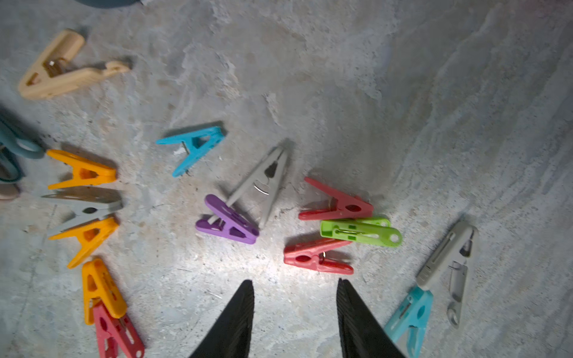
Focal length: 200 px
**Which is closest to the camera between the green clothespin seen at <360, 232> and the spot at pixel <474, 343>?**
the green clothespin seen at <360, 232>

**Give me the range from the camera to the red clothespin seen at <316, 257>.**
about 156 millimeters

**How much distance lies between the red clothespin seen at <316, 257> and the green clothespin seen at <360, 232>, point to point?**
about 38 millimeters

